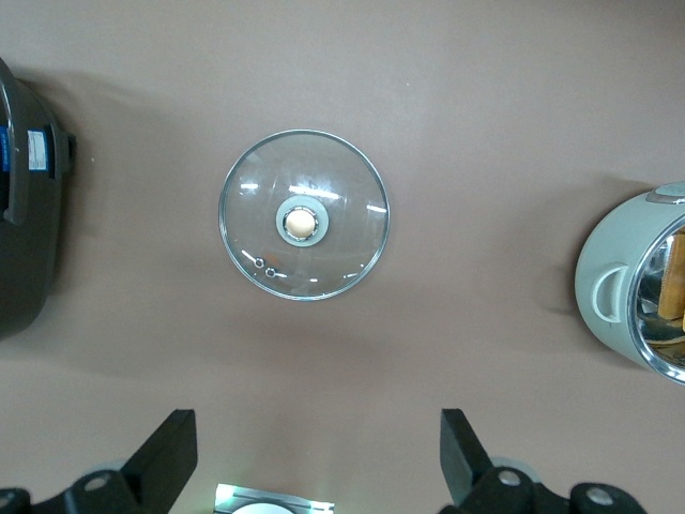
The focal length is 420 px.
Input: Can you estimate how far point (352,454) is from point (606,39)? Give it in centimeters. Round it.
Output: 70
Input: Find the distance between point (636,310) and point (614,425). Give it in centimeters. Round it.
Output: 29
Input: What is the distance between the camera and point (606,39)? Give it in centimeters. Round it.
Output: 55
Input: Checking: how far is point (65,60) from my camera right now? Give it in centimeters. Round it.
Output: 54
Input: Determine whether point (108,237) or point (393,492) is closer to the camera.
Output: point (108,237)
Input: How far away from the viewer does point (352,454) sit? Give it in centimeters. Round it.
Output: 66
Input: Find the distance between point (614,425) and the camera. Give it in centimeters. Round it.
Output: 66
